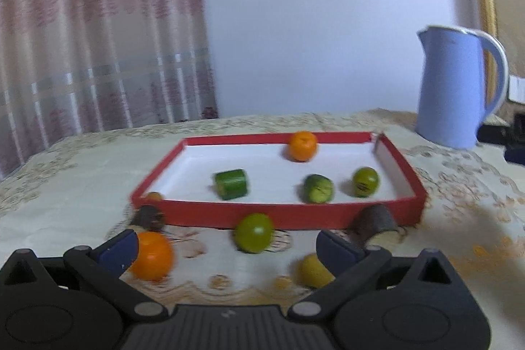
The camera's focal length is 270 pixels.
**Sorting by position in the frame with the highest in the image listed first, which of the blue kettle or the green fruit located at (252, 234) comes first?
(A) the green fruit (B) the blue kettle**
B

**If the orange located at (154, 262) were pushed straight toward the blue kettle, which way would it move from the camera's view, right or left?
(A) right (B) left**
A

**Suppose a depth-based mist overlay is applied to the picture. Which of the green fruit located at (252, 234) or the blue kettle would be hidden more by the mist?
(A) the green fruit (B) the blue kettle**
B

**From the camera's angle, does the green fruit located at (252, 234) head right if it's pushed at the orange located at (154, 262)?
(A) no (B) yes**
A

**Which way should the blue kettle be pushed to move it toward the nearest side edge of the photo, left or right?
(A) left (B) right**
B

